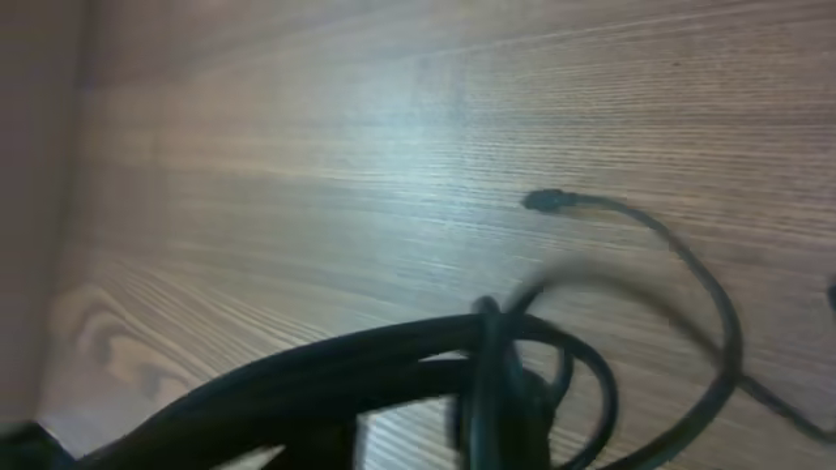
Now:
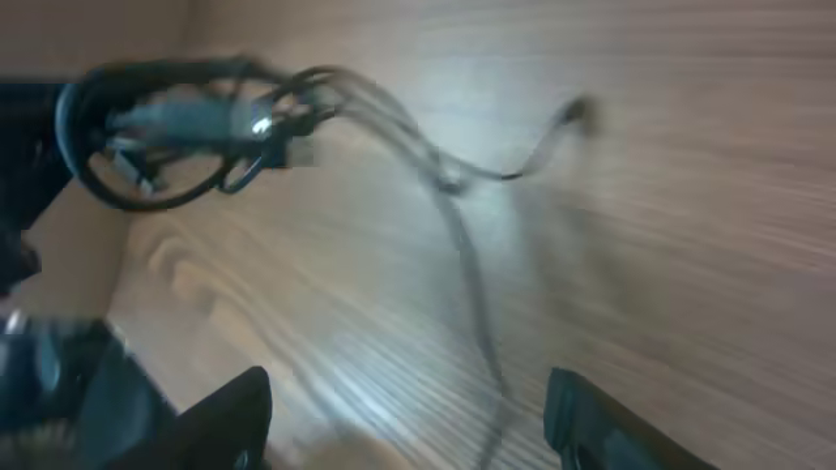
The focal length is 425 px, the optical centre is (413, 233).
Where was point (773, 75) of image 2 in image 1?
[779, 20]
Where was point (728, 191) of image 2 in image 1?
[751, 167]
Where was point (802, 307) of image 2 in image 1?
out of view
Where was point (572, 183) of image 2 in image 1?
[559, 184]
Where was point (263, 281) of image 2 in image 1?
[212, 349]
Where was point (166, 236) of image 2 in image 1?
[94, 311]
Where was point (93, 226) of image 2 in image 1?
[1, 314]
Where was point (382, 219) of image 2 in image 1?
[339, 259]
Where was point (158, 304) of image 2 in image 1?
[96, 392]
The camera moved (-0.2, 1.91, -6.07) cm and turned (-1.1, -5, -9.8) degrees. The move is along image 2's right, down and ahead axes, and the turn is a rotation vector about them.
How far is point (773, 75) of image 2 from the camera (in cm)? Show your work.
Same point in image 1: (779, 20)
Lens distortion: small
Corrected for the turn = (779, 20) rotated by (1.1, 5, 9.8) degrees = (889, 66)
Disparity in x = 889 - 773 = 116 px
Pixels from centre = 889 - 413 = 476 px
Depth = (focal length * move right - pixels from centre * move ahead) / disparity = (425 * (-0.2) - 476 * (-6.07)) / 116 = (-85 - (-2889.32)) / 116 = 2804.32 / 116 = 24.2 cm
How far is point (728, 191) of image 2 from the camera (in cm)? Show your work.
Same point in image 1: (751, 167)
Lens distortion: small
Corrected for the turn = (751, 167) rotated by (1.1, 5, 9.8) degrees = (825, 220)
Disparity in x = 825 - 728 = 97 px
Pixels from centre = 825 - 413 = 412 px
Depth = (focal length * move right - pixels from centre * move ahead) / disparity = (425 * (-0.2) - 412 * (-6.07)) / 97 = (-85 - (-2500.84)) / 97 = 2415.84 / 97 = 24.9 cm
